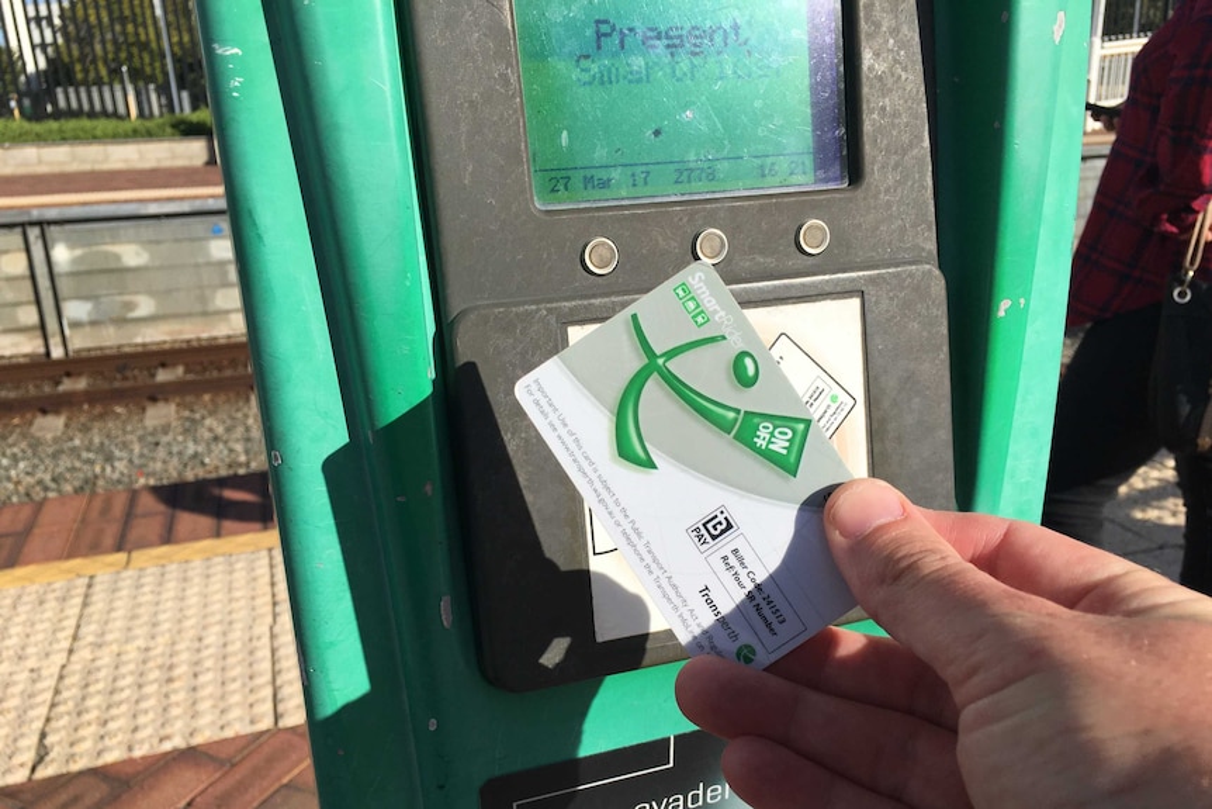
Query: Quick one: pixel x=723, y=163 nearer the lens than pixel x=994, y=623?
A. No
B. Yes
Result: A. No
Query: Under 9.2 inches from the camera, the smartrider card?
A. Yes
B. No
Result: B. No
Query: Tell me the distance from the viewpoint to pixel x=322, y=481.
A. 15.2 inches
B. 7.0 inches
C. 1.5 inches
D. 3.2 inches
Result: A. 15.2 inches
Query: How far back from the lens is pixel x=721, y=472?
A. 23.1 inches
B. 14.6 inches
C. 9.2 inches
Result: B. 14.6 inches
